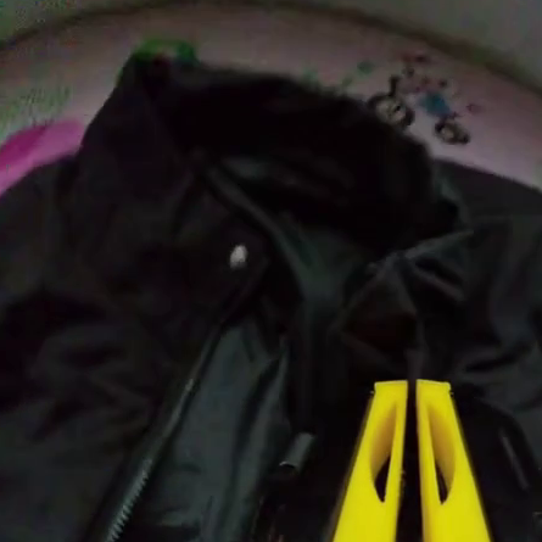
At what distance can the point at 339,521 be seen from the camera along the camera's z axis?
0.060 metres

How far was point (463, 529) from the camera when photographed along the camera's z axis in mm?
48

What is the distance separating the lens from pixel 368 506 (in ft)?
0.201

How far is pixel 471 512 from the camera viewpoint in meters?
0.052
